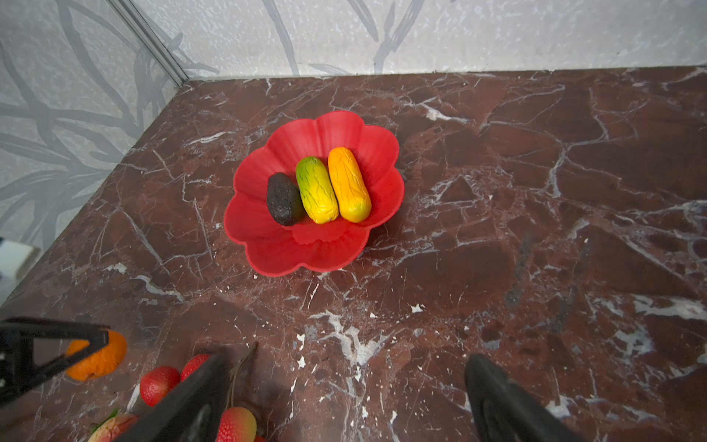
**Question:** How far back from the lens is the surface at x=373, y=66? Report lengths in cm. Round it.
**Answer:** 52cm

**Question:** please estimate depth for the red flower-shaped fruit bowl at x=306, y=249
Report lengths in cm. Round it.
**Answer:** 34cm

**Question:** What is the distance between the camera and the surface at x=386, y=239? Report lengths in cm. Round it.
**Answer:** 33cm

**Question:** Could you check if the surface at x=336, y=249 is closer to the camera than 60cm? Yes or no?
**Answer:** yes

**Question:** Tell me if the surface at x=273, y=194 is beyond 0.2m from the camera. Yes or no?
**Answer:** yes

